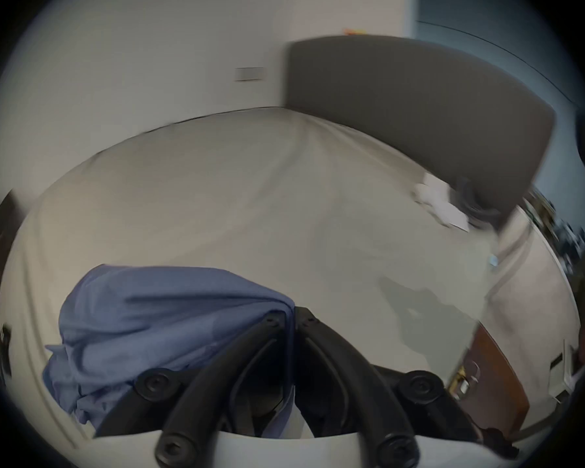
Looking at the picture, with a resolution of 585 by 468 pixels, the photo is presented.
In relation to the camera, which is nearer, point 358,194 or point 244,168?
point 358,194

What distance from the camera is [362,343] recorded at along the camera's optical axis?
195mm

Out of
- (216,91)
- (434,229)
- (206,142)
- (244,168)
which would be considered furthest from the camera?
(216,91)

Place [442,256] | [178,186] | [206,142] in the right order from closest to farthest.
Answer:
[442,256] → [178,186] → [206,142]

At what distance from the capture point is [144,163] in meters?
0.491

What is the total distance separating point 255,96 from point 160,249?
1251mm

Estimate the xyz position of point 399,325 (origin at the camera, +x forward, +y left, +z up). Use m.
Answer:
(0.209, -0.147, -0.126)

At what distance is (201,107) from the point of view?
0.893 meters

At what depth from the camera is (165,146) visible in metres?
0.592

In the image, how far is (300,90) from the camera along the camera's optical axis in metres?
0.898

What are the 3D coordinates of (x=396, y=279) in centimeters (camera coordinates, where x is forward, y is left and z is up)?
(25.9, -16.3, -7.3)

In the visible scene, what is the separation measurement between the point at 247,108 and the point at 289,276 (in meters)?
1.266

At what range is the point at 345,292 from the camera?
242 mm

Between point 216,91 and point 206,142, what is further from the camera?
point 216,91

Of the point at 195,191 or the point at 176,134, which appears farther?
the point at 176,134

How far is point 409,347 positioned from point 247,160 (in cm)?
54.2

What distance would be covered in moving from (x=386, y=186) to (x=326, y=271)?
319 mm

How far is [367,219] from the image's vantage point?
34.6 cm

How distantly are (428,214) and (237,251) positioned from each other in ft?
1.448

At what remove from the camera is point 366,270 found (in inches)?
10.56

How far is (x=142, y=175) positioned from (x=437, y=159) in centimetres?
99.7

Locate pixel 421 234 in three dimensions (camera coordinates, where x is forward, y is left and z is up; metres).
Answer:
(0.330, -0.272, -0.003)

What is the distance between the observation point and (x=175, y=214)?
323 millimetres
